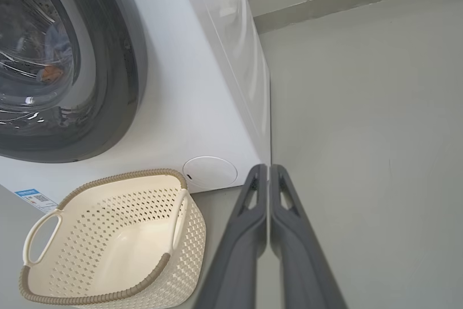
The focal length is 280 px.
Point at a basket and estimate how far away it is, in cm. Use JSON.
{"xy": [115, 265], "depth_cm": 54.4}
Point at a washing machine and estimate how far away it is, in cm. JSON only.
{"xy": [83, 74], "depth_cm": 35.3}
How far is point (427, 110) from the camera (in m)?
0.554
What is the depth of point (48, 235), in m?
0.496
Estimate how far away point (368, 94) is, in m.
0.644
